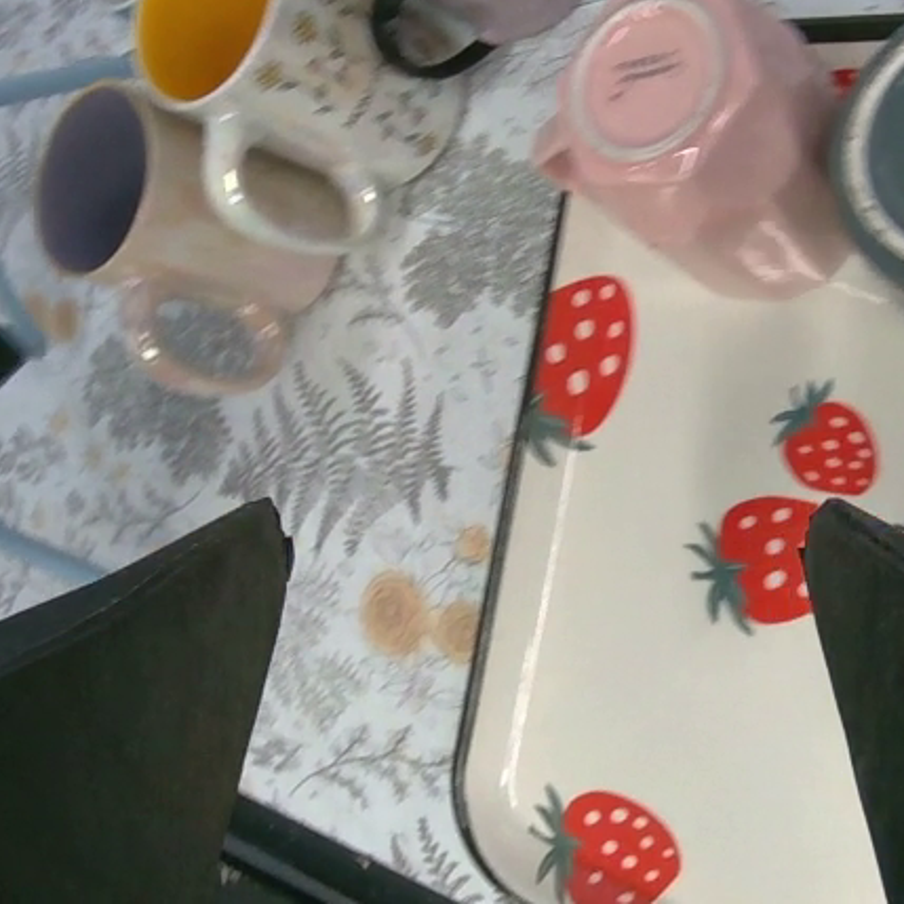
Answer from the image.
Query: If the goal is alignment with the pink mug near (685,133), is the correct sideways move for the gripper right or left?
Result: right
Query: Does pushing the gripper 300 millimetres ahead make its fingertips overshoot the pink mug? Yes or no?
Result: Yes.
